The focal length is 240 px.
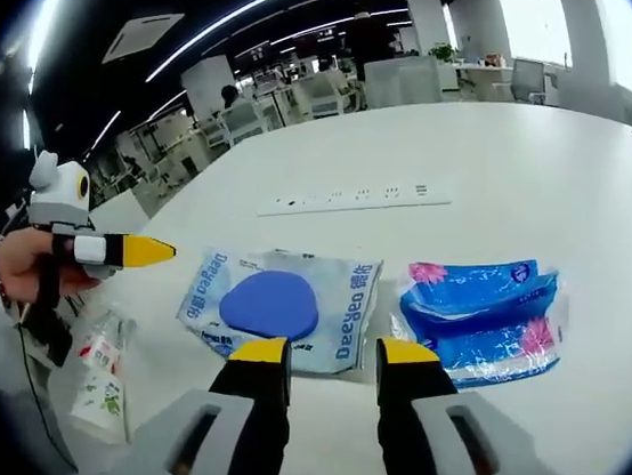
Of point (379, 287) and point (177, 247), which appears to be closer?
point (379, 287)

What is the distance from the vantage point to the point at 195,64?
12.369 ft

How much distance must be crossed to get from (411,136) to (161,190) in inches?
182.57

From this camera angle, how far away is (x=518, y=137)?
33.9 centimetres

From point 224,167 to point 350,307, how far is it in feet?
2.249

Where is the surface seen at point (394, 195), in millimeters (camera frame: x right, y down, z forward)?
(105, -56, 310)

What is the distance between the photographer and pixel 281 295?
22.2cm

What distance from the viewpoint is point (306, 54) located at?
8.241ft

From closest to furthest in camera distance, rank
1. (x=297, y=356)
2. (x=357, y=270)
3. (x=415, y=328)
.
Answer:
(x=415, y=328) → (x=297, y=356) → (x=357, y=270)

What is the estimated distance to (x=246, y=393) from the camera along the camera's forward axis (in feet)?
0.211

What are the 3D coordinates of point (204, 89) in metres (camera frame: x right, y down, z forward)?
(-2.477, -3.193, 4.124)

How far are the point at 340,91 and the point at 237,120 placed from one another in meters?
1.229

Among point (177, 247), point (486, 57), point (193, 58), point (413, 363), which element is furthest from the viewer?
point (193, 58)

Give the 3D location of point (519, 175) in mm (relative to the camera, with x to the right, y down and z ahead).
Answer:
(305, -92, 257)

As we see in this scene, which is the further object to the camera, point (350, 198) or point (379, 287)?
point (350, 198)

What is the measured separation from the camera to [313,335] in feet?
0.611

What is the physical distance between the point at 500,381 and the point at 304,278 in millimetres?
196

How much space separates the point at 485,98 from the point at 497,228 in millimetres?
3259

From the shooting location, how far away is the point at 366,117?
679 mm

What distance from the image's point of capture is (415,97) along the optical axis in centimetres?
110.7

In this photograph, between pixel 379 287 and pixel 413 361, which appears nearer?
pixel 413 361

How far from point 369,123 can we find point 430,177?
374 mm

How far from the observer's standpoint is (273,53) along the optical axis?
100.03 inches
